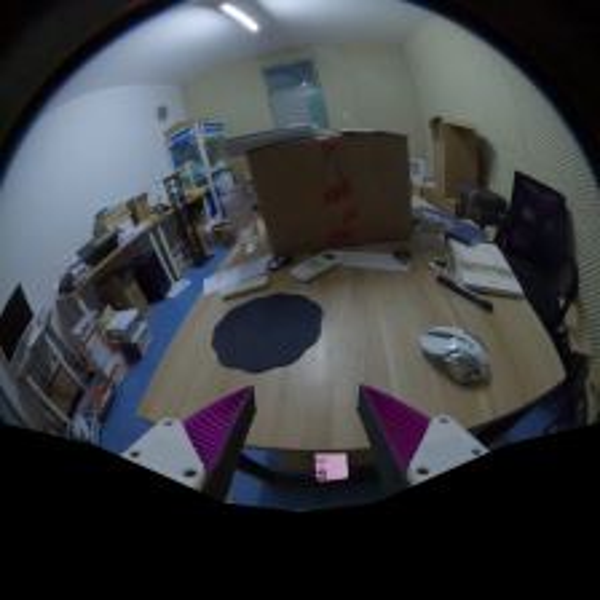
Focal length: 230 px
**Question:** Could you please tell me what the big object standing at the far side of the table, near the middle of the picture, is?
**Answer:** A cardboard box.

**Question:** nearer the camera? the large cardboard box seen at (x=333, y=191) or the dark oval mouse mat seen at (x=266, y=333)
Tell me briefly.
**Answer:** Should be the dark oval mouse mat.

**Question:** Distance between the large cardboard box seen at (x=333, y=191) and the dark oval mouse mat seen at (x=266, y=333) please
Tell me briefly.
**Answer:** Roughly 15.0 inches.

**Question:** Please report the distance between the lens and the point seen at (x=349, y=336). Tell me briefly.
**Answer:** Depth: 15.1 inches.

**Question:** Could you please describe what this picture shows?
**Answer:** A gripper with two purple-lined fingers faces a wooden table in a cluttered room, with a cardboard box, a dark mat, a silvery mouse-shaped object and various papers on the table.

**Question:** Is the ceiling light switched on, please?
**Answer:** Yes, the ceiling light is on.

**Question:** Depth reading at the point at (x=167, y=140)? Tell me briefly.
**Answer:** 98.2 inches from the camera.

